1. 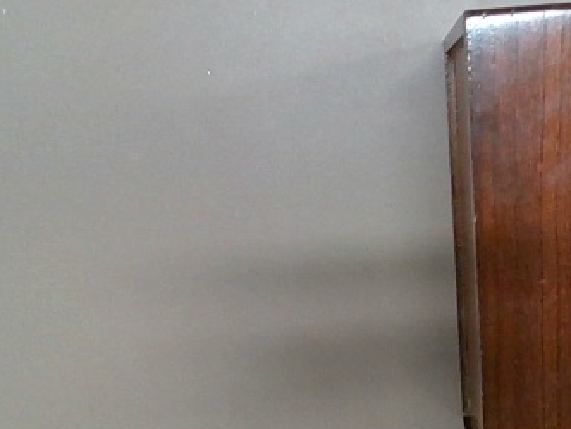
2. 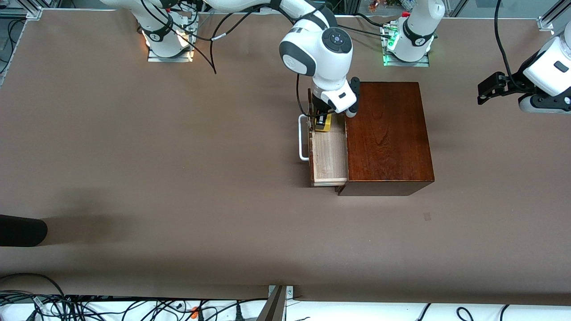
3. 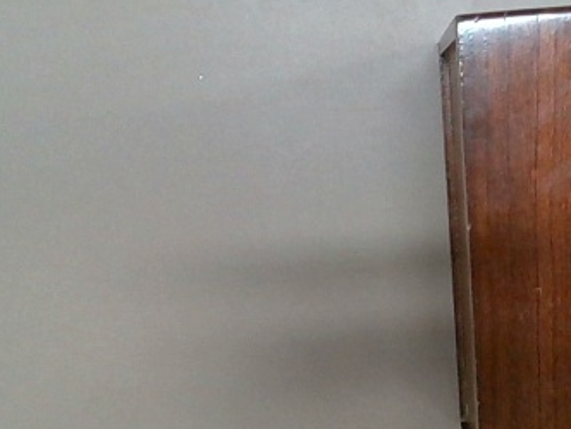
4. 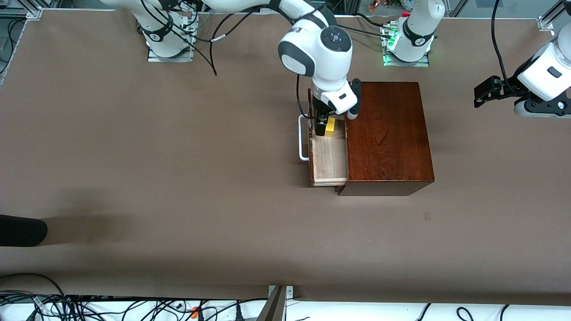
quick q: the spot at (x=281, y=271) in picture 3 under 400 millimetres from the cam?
no
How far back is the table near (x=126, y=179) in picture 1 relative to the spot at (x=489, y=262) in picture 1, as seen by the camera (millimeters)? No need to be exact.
246 millimetres
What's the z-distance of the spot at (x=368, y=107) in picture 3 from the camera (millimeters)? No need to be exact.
555 millimetres
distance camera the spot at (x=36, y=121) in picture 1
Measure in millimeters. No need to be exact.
612 millimetres
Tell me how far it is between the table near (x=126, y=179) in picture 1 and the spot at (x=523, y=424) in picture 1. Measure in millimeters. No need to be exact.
393 millimetres
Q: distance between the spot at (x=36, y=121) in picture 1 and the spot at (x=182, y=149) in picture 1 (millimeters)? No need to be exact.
131 millimetres
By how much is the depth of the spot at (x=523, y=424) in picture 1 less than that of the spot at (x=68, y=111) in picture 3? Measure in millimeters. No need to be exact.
223 millimetres
